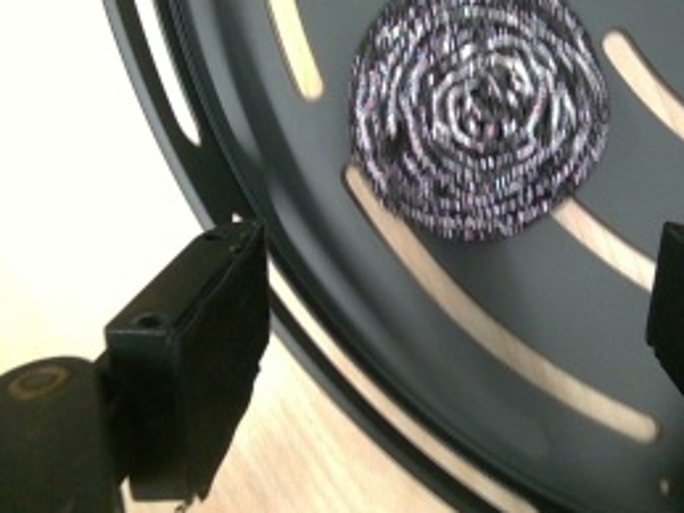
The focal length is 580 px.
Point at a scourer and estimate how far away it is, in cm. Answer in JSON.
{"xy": [479, 99], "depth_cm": 12.4}
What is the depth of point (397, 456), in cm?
16.8
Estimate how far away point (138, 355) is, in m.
0.065
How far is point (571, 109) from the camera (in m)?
0.125
